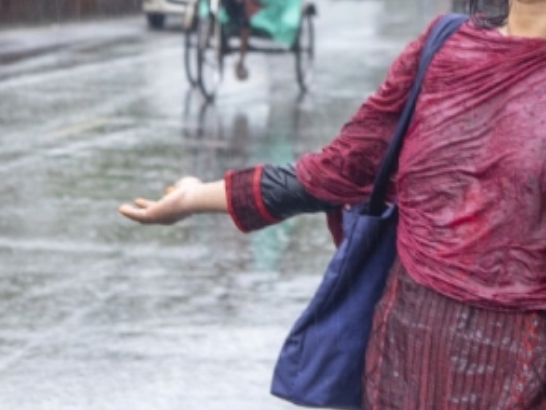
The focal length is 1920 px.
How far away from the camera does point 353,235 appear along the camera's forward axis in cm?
318

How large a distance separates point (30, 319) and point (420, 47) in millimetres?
4146

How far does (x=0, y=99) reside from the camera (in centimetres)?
1521

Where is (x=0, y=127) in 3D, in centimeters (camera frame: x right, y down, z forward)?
(-184, -53, 1309)

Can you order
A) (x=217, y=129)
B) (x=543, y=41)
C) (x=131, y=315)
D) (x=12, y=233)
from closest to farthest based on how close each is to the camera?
(x=543, y=41)
(x=131, y=315)
(x=12, y=233)
(x=217, y=129)

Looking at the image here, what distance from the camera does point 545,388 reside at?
9.24 ft

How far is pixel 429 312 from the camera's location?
292 cm

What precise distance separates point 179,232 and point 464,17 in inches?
239

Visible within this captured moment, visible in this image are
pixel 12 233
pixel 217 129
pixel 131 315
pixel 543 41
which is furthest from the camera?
pixel 217 129

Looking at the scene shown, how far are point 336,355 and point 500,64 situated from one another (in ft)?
1.89

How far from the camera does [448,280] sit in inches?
114

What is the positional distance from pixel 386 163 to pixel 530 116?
0.34 metres

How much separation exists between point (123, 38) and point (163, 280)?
1745 cm

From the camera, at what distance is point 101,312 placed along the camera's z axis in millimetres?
7197

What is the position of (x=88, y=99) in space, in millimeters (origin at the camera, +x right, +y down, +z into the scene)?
(-1468, -840, 15357)

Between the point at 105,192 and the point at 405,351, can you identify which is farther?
the point at 105,192

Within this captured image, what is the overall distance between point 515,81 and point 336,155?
414mm

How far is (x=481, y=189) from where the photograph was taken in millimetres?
2886

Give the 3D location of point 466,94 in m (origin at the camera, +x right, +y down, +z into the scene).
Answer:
(0.30, -0.17, 2.95)

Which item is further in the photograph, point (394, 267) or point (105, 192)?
point (105, 192)

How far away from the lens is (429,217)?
296cm

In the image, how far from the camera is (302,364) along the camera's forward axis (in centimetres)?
322
